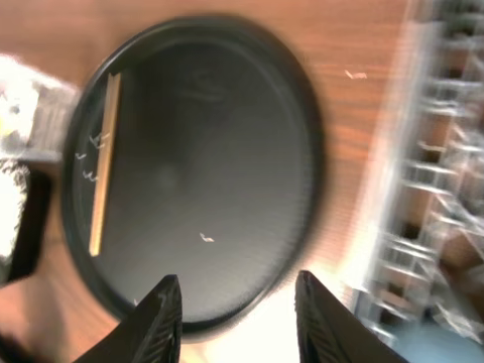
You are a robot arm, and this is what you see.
Input: Is the chopstick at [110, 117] within a radius of 16 cm around the gripper fingertips? Return a boolean.
Output: false
